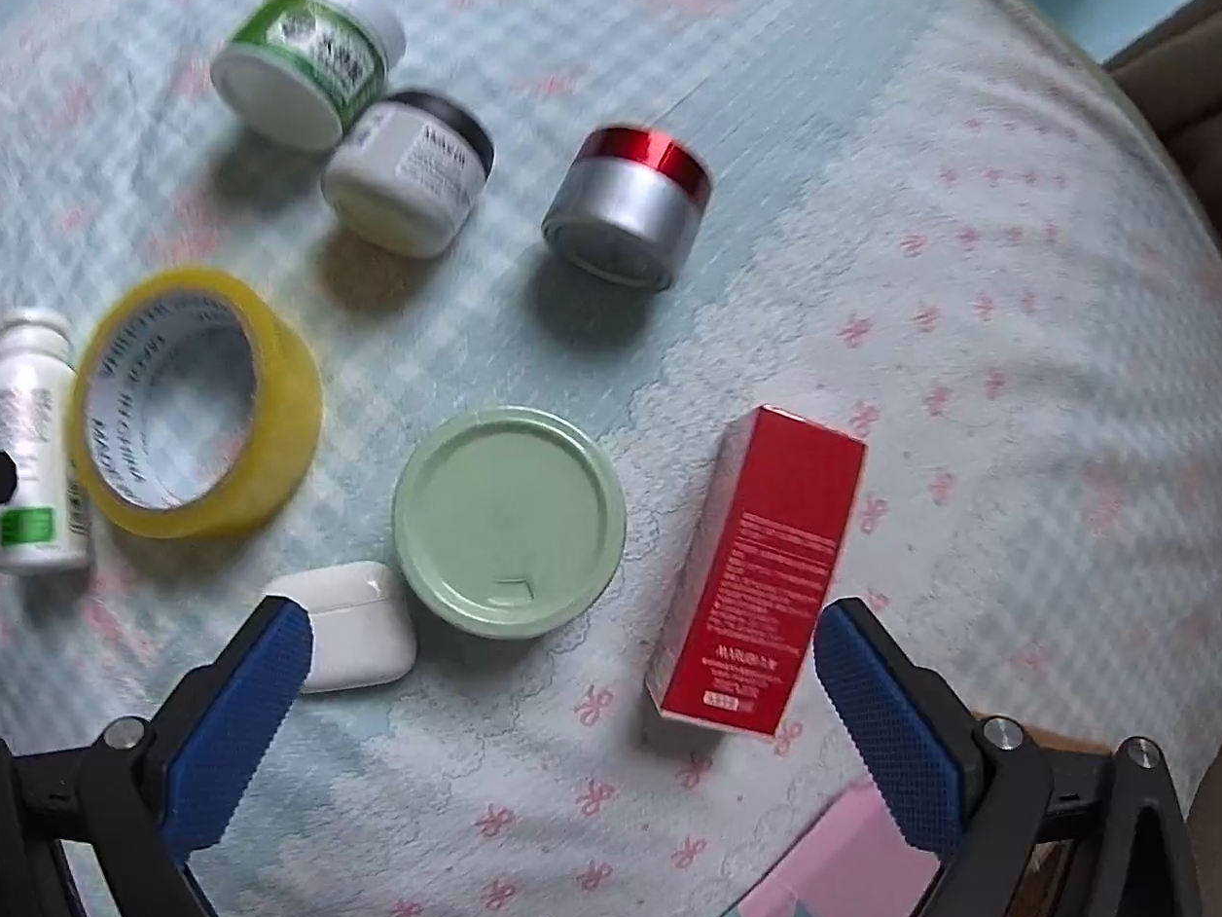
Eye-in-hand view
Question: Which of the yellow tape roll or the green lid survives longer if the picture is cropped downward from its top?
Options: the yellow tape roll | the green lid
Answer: the green lid

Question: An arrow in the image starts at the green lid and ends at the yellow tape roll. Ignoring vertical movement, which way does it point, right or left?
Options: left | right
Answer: left

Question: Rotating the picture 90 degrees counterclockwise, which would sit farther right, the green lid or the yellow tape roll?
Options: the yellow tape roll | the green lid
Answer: the green lid

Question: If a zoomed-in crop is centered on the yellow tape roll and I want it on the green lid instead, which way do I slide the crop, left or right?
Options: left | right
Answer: right

